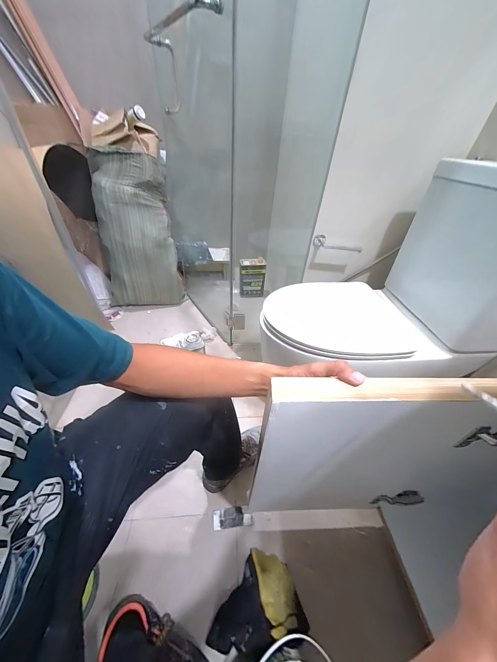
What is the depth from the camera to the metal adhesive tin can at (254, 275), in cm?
160.6
